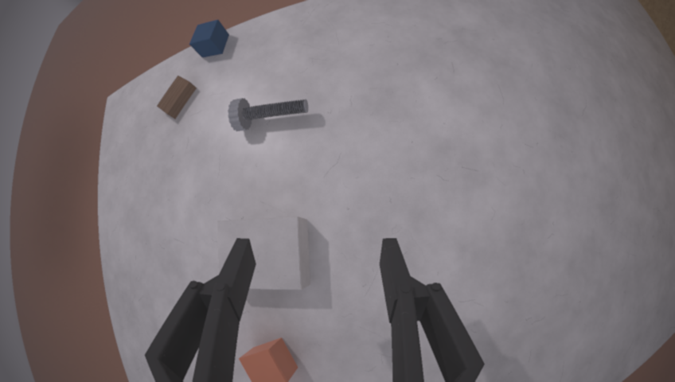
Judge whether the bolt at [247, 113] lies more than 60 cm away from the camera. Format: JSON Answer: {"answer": false}
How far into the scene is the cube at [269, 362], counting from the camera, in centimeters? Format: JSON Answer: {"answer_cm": 22.5}
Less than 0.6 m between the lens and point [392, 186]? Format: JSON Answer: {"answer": true}
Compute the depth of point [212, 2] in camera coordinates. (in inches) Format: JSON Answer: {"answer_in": 62.5}
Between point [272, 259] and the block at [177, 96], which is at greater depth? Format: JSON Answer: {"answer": "block at [177, 96]"}
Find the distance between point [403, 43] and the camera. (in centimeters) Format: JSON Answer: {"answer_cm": 30.8}
